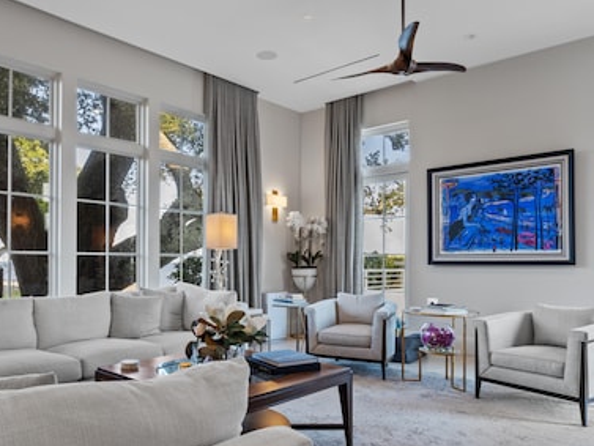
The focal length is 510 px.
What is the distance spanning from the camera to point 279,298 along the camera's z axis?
20.4ft

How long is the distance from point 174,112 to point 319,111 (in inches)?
92.1

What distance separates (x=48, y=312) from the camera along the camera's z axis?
12.0 ft

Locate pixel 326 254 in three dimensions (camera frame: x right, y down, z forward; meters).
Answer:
(0.38, 0.44, 6.96)

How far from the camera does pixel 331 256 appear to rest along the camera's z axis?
22.6 feet

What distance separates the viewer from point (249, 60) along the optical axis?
5.58m

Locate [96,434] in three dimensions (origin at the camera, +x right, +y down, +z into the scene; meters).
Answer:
(-0.35, 0.37, 0.83)

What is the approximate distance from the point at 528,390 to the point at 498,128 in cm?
307

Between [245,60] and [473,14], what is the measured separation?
7.39 feet

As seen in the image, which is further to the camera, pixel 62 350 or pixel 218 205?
pixel 218 205

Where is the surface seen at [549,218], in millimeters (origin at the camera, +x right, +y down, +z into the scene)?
(2480, -28, 5377)

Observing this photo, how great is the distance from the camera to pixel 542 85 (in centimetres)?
556

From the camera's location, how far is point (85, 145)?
4.83 metres

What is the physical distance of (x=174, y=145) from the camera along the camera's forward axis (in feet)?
18.9

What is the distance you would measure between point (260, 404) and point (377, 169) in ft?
15.7

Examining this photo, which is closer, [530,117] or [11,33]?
[11,33]

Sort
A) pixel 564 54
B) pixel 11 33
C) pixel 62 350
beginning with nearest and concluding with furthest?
pixel 62 350
pixel 11 33
pixel 564 54

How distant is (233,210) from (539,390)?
3.77 m

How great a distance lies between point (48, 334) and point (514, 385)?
3.45 meters

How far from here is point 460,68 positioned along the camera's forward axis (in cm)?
402

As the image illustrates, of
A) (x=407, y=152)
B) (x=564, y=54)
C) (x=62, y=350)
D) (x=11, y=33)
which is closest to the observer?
(x=62, y=350)

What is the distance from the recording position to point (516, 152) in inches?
223

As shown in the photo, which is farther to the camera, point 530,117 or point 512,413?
point 530,117
